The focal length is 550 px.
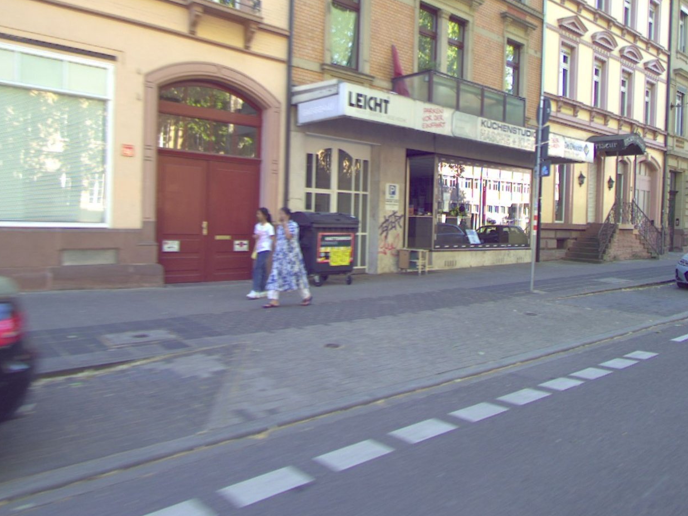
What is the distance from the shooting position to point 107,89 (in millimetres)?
9258

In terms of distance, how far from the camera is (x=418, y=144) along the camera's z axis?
47.6ft

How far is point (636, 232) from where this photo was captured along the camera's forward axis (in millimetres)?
21053

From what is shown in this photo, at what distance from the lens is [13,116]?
8.41 meters

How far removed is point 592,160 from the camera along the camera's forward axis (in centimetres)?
2090

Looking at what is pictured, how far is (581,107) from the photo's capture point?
20158 millimetres

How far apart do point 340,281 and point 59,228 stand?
214 inches

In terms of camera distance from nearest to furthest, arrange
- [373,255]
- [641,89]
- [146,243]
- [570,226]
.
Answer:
[146,243] → [373,255] → [570,226] → [641,89]

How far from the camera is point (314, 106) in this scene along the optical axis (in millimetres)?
11076

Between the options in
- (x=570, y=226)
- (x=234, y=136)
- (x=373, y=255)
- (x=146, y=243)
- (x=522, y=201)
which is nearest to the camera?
(x=146, y=243)

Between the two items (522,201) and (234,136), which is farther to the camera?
(522,201)

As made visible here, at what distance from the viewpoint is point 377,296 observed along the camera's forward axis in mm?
9746

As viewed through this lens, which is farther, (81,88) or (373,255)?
(373,255)

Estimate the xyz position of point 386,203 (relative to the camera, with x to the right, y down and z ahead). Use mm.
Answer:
(1063, -1334, 13846)

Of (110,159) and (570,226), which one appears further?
(570,226)

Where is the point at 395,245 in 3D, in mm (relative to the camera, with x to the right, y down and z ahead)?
(1312, -310, 14191)

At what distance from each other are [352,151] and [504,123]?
3.95 metres

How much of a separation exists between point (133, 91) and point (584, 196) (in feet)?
55.5

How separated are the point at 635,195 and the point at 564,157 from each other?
7774mm

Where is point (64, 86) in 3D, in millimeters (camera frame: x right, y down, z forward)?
(-4586, -2704, 8819)

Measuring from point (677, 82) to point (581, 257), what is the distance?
1244cm

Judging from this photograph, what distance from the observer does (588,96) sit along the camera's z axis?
2044 cm

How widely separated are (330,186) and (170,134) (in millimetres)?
5761
